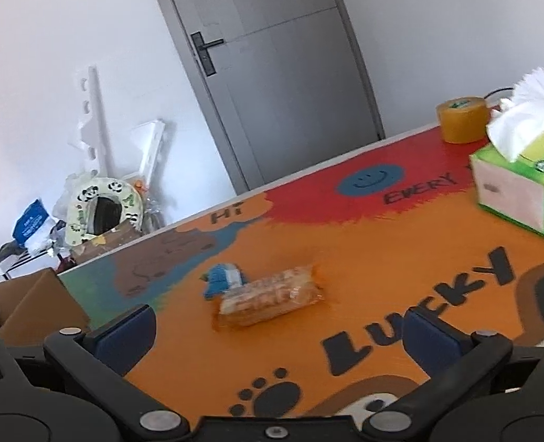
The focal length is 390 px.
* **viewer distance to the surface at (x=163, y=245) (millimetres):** 585
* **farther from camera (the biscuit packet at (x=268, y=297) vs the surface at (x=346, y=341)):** biscuit packet at (x=268, y=297)
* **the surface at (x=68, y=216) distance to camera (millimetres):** 1658
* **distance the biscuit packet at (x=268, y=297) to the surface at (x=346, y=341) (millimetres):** 80
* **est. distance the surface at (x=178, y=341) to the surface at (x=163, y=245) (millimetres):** 251
